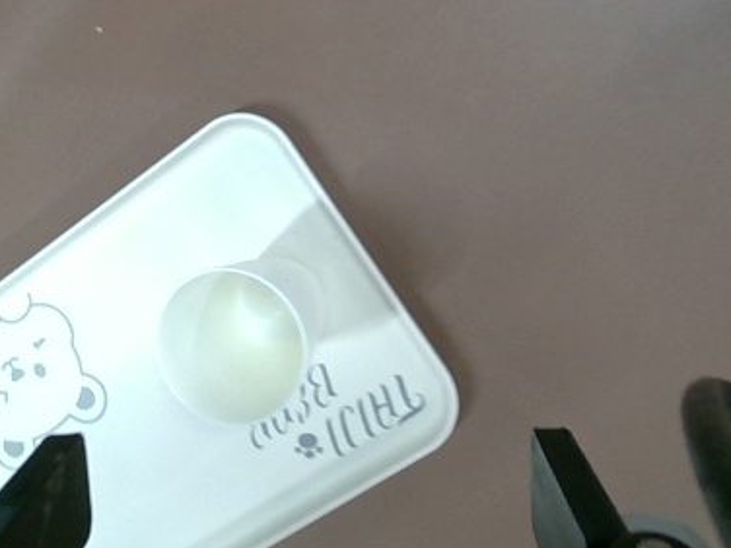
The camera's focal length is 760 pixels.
The forward offset of the tray at pixel x=82, y=280 from the gripper's fingertips along the gripper's pointing direction is 0.293 meters.
Aligning the TCP with the tray at pixel x=82, y=280 requires a shift to the left.
